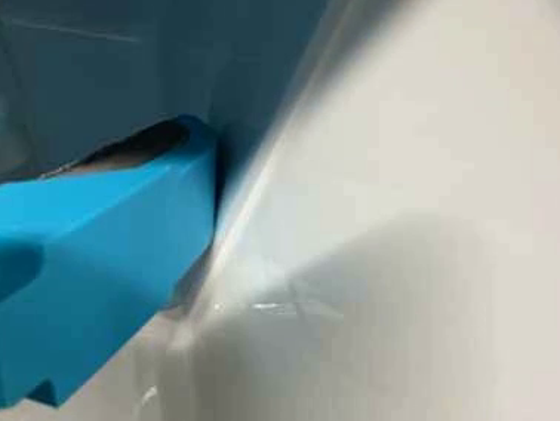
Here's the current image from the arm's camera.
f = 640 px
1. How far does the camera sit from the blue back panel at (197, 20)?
8.4 inches
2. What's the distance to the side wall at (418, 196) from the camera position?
3.8 inches
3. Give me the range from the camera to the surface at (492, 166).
3.3 inches
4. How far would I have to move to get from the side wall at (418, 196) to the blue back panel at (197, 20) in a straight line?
5.5 inches
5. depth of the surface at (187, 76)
8.7 inches
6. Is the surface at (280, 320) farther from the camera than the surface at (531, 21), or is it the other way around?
the surface at (280, 320)
